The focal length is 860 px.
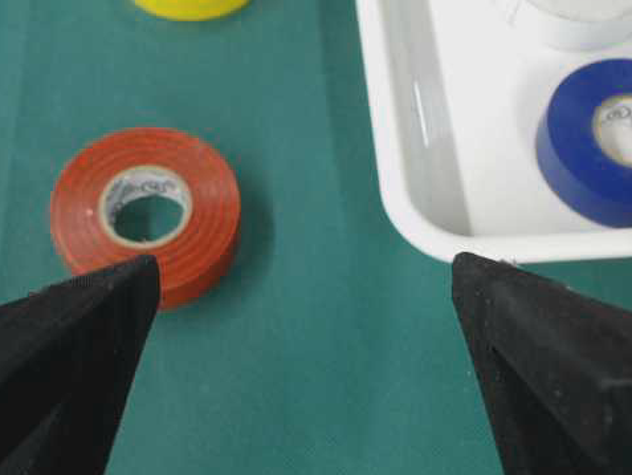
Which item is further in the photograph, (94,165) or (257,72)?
(257,72)

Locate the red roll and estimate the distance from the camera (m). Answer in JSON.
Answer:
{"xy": [145, 214], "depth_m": 0.349}

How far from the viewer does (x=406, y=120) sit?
1.165 feet

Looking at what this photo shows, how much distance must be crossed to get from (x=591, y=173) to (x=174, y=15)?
0.197 metres

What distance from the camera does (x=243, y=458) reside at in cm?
30.5

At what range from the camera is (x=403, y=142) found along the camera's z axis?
1.094 feet

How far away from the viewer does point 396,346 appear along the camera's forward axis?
0.327 meters

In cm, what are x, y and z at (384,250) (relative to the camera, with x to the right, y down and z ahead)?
(2.8, 0.5, 34.6)

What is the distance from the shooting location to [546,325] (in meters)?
0.109

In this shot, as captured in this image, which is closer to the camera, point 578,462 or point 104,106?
point 578,462

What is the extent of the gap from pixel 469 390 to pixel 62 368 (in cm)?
23.1

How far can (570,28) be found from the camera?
381 millimetres

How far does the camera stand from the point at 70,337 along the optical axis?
113mm

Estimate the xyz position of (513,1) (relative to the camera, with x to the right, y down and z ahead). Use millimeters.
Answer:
(89, -106, 388)

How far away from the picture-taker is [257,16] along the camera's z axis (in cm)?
39.9

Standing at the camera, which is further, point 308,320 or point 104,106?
point 104,106

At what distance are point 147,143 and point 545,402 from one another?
0.849ft

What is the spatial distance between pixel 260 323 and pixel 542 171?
0.442 feet
